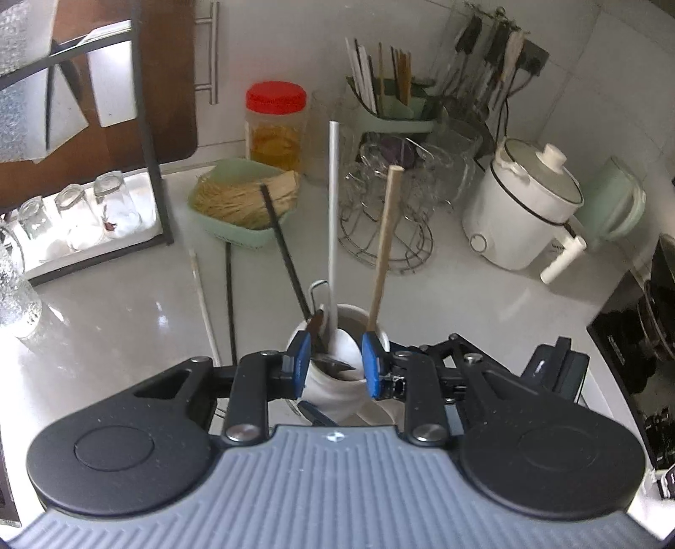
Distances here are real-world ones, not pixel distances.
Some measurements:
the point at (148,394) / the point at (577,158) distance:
1.204 m
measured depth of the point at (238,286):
0.392 m
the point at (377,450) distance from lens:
0.056 m
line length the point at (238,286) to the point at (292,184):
0.147 m
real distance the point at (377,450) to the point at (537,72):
0.998 m
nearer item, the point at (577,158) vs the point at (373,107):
The point at (373,107)
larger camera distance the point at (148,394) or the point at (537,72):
The point at (537,72)
